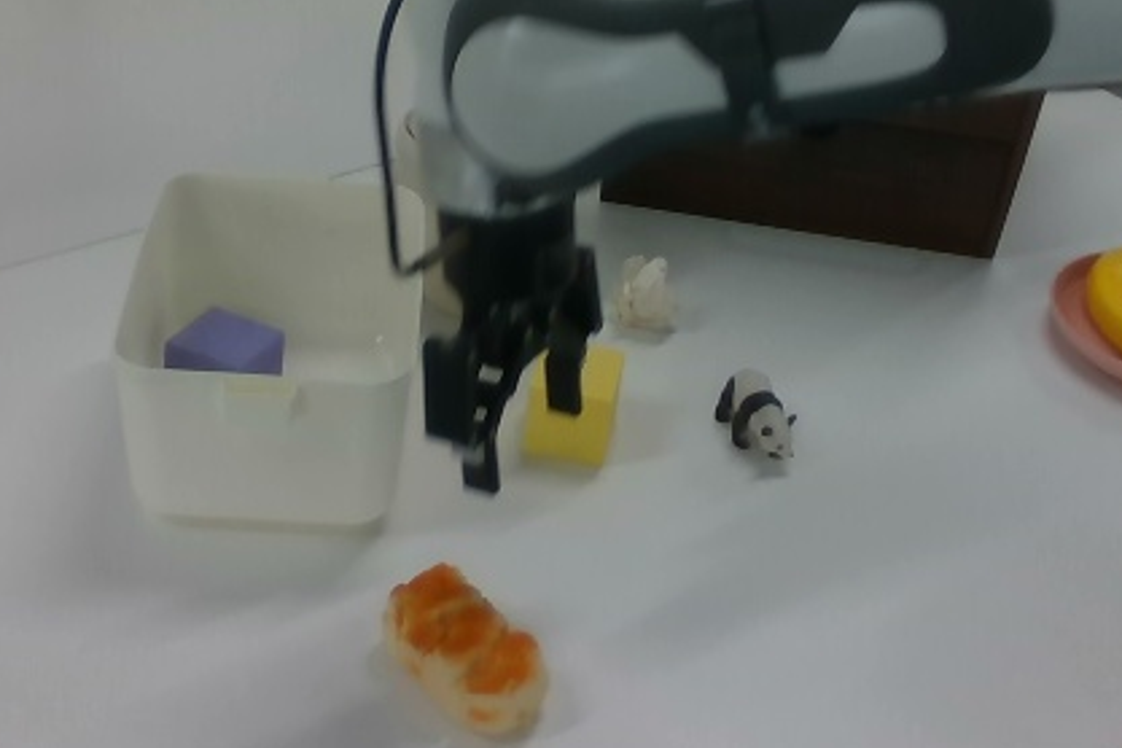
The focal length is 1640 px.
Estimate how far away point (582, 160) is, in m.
0.700
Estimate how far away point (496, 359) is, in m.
0.891
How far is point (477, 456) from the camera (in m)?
0.895
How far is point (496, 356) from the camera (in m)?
0.888
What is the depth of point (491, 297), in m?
0.867
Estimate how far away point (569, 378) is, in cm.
97.1
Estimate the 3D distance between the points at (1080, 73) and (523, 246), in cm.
31.2
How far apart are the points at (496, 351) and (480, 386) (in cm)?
2.2
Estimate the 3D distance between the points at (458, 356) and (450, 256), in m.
0.057
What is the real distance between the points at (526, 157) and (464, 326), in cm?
19.1
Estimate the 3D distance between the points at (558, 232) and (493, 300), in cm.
4.9
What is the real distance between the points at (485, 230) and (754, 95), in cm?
23.0
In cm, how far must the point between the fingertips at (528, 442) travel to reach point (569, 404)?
4.3
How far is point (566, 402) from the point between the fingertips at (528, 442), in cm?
4.3
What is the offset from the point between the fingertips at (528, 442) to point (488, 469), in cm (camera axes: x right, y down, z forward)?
-2.3, 1.0, -4.6
